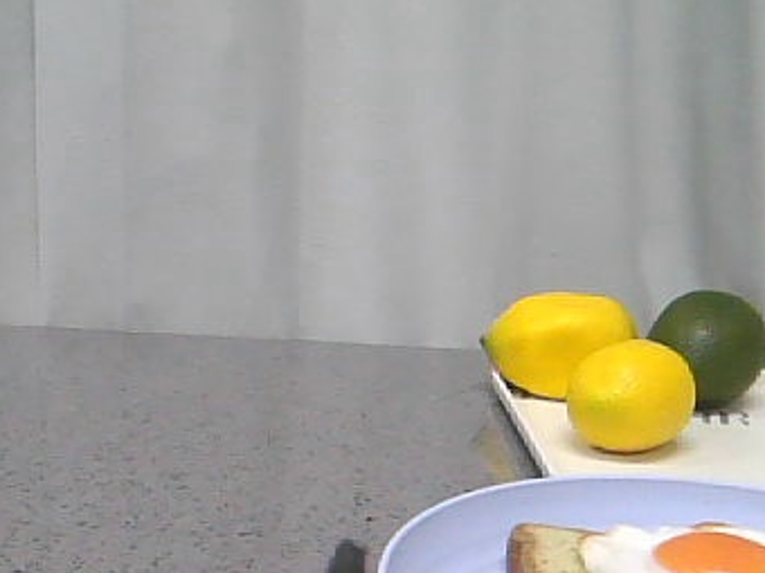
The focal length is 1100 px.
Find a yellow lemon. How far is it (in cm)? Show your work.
Location: (550, 331)
Opposite edges: (504, 379), (602, 297)
Size in pixels = √((602 - 504)² + (379 - 297)²) = 128 px
Actual size ≈ 7.3 cm
Depth = focal length · actual size / size in pixels = 1100 · 7.3 / 128 = 62.7 cm
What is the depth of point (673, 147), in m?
0.750
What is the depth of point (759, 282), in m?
0.761
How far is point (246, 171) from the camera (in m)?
0.761
